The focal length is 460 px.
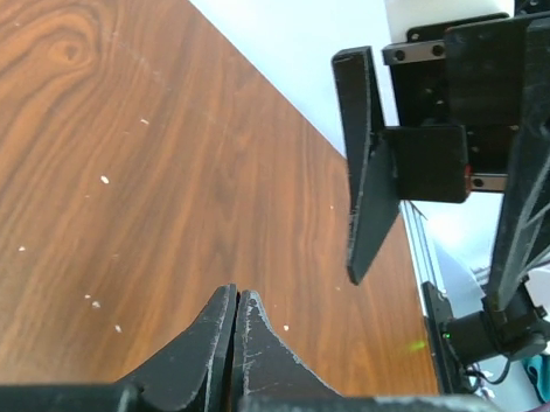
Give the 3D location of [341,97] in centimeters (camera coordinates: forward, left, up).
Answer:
(25.1, -3.6, 5.9)

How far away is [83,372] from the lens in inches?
9.37

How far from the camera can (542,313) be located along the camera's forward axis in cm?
53.8

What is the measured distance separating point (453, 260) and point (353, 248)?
2.373 feet

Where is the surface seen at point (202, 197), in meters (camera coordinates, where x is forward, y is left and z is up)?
(0.396, 0.063, 0.007)

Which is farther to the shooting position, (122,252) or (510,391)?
(510,391)

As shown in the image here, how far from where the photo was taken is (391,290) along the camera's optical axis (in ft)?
2.003

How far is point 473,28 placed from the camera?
21.6cm

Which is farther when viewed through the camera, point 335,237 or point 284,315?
point 335,237

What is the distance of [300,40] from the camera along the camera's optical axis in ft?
2.169

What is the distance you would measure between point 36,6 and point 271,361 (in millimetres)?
378

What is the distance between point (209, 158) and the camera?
1.428ft

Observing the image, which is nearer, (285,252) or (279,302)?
(279,302)

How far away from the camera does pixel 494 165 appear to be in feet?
0.835

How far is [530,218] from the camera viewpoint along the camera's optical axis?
0.205m

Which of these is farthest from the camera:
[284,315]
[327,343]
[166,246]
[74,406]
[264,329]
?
[327,343]

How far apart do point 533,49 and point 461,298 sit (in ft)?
2.277

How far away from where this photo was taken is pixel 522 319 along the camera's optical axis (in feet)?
1.820

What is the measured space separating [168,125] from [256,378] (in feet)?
1.189

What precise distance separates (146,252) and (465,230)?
2.441ft

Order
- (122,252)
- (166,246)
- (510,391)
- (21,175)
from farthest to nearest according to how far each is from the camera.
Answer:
(510,391) → (166,246) → (122,252) → (21,175)

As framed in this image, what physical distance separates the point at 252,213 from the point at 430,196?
205 mm

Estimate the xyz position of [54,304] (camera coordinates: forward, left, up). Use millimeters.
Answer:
(245, 122, -54)
